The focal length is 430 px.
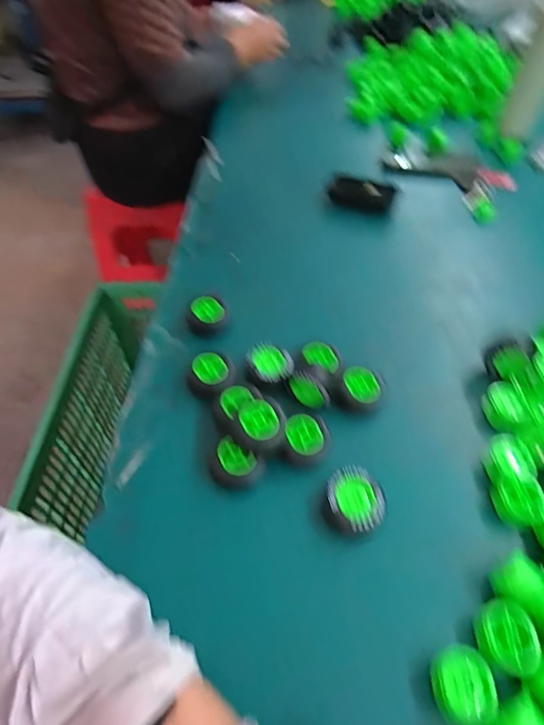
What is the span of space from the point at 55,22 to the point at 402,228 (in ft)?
3.01

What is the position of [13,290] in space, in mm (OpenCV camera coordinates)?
(-1011, -280, 1666)

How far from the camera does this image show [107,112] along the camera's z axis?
2.954 feet

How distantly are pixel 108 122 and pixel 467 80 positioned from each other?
29.64 inches

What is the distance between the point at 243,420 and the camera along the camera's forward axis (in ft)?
1.19

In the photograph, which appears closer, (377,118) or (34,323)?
(377,118)

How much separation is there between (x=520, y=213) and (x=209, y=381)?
1.877ft

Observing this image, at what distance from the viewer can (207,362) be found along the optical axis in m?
0.43

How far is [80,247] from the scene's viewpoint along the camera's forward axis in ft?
5.70

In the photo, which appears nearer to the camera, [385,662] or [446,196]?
[385,662]

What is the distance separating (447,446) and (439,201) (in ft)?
1.35

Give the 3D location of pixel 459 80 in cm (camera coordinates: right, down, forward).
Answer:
(37.5, -56.4, 85.4)

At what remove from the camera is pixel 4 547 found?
0.900ft

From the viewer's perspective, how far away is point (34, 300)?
5.462 feet

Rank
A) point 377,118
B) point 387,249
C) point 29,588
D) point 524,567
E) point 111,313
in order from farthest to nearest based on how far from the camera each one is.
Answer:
point 111,313 → point 377,118 → point 387,249 → point 524,567 → point 29,588

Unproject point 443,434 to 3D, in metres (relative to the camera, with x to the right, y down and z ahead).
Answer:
(0.181, 0.075, 0.448)

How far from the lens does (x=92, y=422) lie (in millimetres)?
916

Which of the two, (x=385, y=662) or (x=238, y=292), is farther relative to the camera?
(x=238, y=292)

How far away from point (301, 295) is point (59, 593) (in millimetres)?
507

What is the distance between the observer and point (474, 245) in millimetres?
631

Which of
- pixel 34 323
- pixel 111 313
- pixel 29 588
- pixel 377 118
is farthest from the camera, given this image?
pixel 34 323

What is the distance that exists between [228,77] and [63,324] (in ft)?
3.54

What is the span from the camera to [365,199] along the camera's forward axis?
25.30 inches
